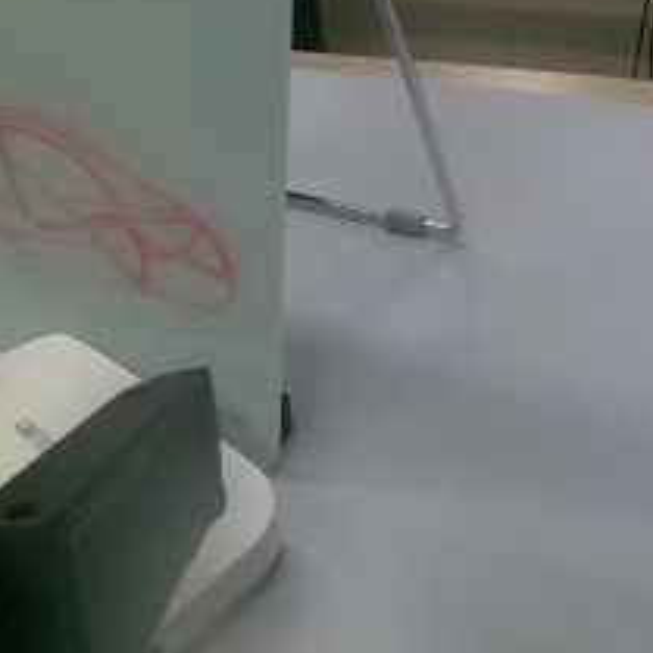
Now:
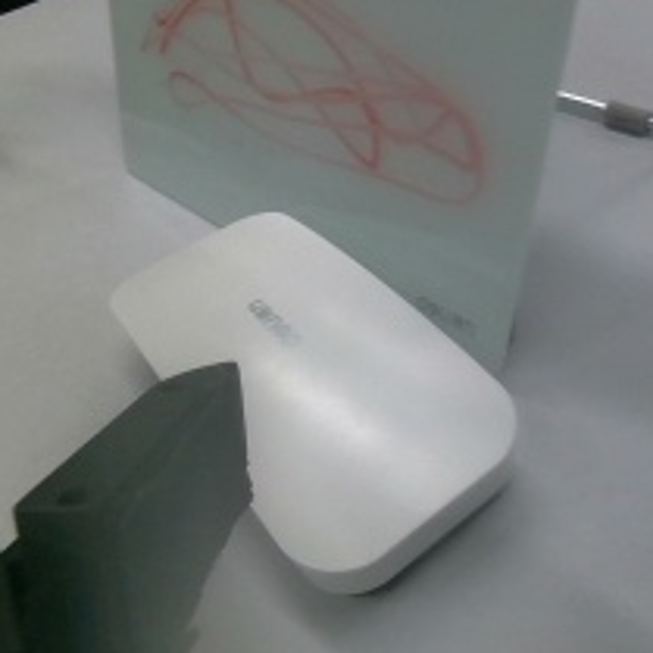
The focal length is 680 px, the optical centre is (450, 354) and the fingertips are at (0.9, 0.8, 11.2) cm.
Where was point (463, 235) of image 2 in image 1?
[227, 337]
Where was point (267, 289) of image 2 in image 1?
[35, 407]
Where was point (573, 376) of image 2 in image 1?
[349, 457]
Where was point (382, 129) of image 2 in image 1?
[147, 248]
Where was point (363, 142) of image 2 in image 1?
[132, 261]
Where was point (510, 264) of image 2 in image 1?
[270, 358]
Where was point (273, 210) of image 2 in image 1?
[55, 332]
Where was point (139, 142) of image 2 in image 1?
out of view
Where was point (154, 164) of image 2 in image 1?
out of view
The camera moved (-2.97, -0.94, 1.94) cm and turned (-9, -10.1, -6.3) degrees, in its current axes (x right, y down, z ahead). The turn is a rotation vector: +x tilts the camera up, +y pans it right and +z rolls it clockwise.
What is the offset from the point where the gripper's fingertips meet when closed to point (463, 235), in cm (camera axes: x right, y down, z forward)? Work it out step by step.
In image 1: (227, 337)
Lens distortion: small
With the camera's turn undone = (227, 337) rotated by (9, 10.1, 6.3) degrees = (360, 214)
Disparity in x = 360 - 463 = -103 px
Pixels from centre = 360 - 450 = -90 px
Depth = (focal length * move right - pixels from centre * move ahead) / disparity = (680 * (-2.97) - (-90) * 1.94) / (-103) = (-2019.6 - (-174.6)) / (-103) = -1845 / (-103) = 17.9 cm
Right of the camera = (x - centre x) * depth / focal length = (463 - 450) * 17.9 / 680 = 0.3 cm
Down from the camera = (y - centre y) * depth / focal length = (235 - 354) * 17.9 / 680 = -3.1 cm
Offset = (right, down, depth) - fingertips = (0.3, -3.1, 17.9) - (0.9, 0.8, 11.2) = (-0.6, -3.9, 6.7) cm
Between the fingers? no
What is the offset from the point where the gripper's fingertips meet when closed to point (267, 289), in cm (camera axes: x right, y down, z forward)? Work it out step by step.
In image 1: (35, 407)
Lens distortion: small
With the camera's turn undone = (35, 407) rotated by (9, 10.1, 6.3) degrees = (186, 264)
Disparity in x = 186 - 267 = -81 px
Pixels from centre = 186 - 450 = -264 px
Depth = (focal length * move right - pixels from centre * move ahead) / disparity = (680 * (-2.97) - (-264) * 1.94) / (-81) = (-2019.6 - (-512.16)) / (-81) = -1507.44 / (-81) = 18.6 cm
Right of the camera = (x - centre x) * depth / focal length = (267 - 450) * 18.6 / 680 = -5.0 cm
Down from the camera = (y - centre y) * depth / focal length = (289 - 354) * 18.6 / 680 = -1.8 cm
Offset = (right, down, depth) - fingertips = (-5.0, -1.8, 18.6) - (0.9, 0.8, 11.2) = (-5.9, -2.6, 7.4) cm
Between the fingers? no
